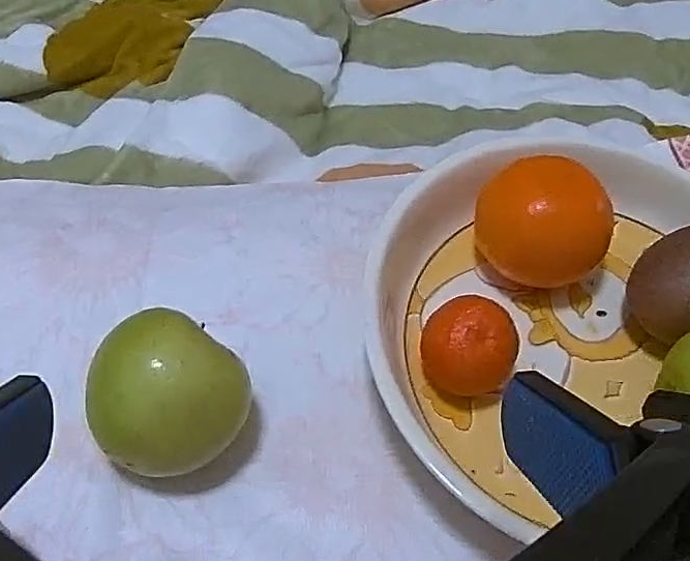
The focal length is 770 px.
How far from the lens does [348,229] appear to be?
343 mm

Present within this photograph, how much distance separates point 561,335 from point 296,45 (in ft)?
1.485

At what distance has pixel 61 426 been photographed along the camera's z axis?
26.7 cm

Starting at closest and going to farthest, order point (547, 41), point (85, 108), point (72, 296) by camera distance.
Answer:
point (72, 296), point (85, 108), point (547, 41)

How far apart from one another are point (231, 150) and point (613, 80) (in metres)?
0.403

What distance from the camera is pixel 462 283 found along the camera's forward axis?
320mm

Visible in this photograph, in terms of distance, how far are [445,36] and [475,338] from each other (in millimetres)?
571

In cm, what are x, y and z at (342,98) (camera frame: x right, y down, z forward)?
(-0.1, -16.7, 70.2)

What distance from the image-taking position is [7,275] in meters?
0.306

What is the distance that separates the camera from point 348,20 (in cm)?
76.5

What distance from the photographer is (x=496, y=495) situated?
0.861ft

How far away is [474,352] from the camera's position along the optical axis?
269 millimetres

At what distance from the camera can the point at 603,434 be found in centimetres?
11.5

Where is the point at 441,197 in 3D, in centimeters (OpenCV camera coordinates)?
(4.0, -3.4, 32.0)

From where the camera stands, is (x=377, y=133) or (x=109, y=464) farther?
(x=377, y=133)

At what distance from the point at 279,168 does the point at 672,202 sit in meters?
0.343

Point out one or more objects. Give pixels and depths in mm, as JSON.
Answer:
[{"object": "small tangerine", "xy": [468, 344], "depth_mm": 270}, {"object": "white plate", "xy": [395, 273], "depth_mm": 299}]

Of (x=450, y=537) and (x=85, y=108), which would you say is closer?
(x=450, y=537)
